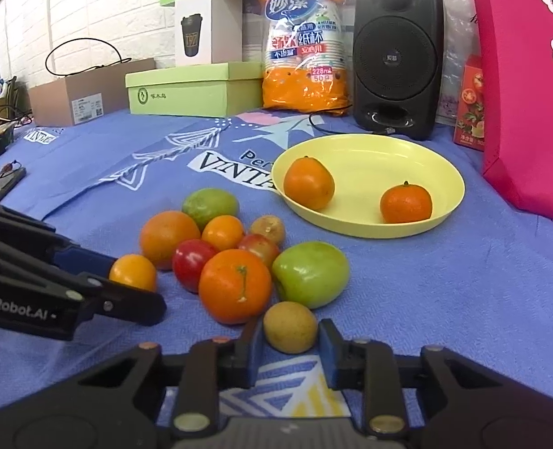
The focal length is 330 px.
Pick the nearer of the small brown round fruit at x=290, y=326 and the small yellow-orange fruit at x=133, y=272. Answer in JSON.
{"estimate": "small brown round fruit"}
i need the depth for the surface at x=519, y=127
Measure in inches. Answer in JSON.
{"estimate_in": 9.8}
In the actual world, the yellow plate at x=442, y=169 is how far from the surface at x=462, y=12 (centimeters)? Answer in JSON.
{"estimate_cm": 32.1}
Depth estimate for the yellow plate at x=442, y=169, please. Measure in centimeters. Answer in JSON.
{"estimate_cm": 31.2}
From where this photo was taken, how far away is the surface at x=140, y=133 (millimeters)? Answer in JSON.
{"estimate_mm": 497}
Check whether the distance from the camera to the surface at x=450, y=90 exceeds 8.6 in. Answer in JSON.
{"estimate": true}
